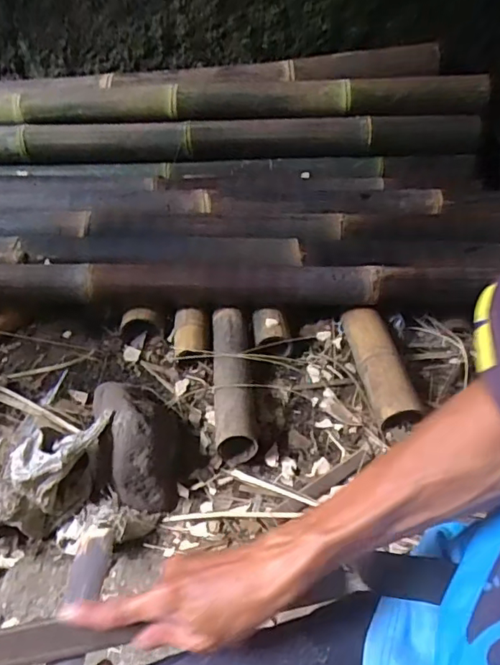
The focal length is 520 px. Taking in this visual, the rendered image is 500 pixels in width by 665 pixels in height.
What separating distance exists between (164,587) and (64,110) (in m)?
1.10

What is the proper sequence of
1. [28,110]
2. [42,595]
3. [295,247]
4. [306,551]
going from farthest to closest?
[28,110] → [295,247] → [42,595] → [306,551]

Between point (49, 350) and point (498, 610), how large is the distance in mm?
841

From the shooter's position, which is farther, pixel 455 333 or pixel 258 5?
pixel 258 5

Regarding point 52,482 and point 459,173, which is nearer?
point 52,482

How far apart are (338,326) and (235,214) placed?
0.990 feet

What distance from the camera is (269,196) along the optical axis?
109.7 cm

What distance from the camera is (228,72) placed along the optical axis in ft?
3.94

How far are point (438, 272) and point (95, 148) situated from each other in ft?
2.49

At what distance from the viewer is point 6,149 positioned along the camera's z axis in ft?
3.76

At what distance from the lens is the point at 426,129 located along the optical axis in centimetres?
118.4

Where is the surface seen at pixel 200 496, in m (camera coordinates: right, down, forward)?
(-0.072, 0.242, 0.760)

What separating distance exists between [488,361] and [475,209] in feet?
2.79

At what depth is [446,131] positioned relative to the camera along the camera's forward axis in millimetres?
1181

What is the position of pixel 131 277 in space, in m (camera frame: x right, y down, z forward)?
(-0.204, -0.094, 0.912)

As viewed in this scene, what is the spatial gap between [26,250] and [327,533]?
81.0 centimetres

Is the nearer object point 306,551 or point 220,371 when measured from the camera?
point 306,551

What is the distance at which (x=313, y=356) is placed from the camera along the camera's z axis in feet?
3.09

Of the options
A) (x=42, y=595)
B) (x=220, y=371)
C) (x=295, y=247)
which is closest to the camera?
(x=42, y=595)

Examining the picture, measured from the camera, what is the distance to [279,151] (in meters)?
1.19

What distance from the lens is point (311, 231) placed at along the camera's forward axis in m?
1.01

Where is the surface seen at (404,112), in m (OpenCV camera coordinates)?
(0.340, -0.480, 1.173)

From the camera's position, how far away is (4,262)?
3.036 ft
